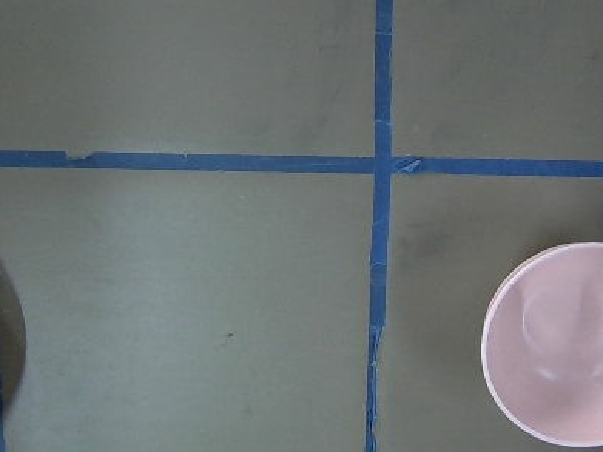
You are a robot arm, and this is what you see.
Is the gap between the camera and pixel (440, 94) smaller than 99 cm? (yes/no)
yes
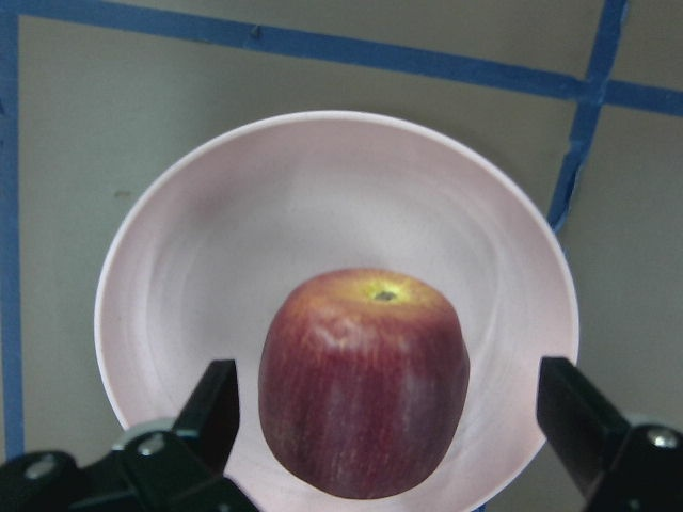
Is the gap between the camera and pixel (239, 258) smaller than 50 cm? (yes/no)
yes
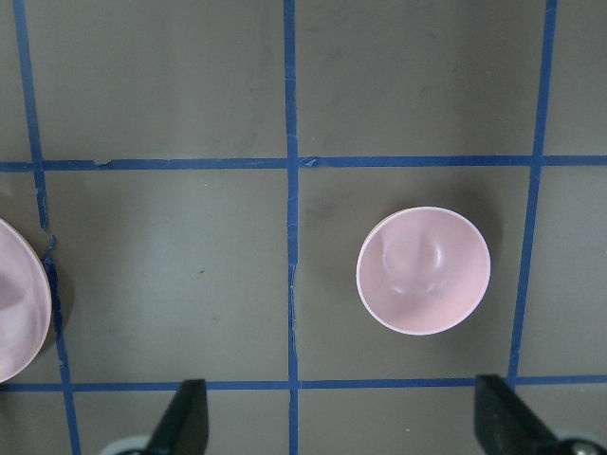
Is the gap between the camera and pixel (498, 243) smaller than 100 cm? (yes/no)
yes
